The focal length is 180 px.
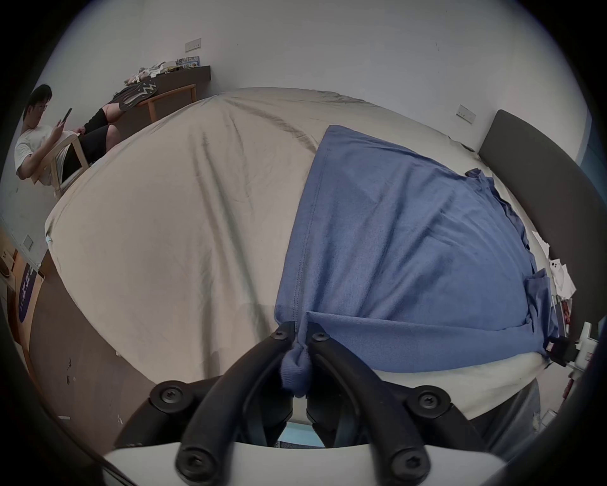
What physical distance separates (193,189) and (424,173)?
42.9 cm

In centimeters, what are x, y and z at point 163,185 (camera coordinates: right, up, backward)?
(-21.5, 9.0, -21.2)

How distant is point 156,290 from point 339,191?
246 millimetres

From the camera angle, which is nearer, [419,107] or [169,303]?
[169,303]

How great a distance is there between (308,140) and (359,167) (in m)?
0.129

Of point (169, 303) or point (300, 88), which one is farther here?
point (300, 88)

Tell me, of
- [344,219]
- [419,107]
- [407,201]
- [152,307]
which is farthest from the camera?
[419,107]

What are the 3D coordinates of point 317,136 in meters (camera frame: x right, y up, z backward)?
(0.030, 0.238, -0.354)

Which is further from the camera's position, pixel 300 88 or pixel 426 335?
pixel 300 88

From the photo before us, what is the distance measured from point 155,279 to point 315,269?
0.157 meters

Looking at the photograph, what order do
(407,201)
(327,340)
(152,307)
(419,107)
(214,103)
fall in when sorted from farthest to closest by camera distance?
1. (419,107)
2. (214,103)
3. (407,201)
4. (152,307)
5. (327,340)

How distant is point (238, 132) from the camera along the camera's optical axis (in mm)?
338

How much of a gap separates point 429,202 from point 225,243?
1.004 feet

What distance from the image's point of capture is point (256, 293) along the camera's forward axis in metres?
0.144

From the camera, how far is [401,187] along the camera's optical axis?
257 mm

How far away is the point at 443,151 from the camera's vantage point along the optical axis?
1.742 feet

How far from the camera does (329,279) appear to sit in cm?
16.1

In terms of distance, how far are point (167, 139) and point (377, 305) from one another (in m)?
0.564

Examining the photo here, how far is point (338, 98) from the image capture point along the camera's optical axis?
2.775ft

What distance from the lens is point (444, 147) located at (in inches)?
23.01

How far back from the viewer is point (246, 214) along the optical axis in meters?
0.191

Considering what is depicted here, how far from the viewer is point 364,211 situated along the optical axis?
21.8cm

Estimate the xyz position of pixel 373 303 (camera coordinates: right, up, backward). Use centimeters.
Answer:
(6.3, -5.5, -15.1)
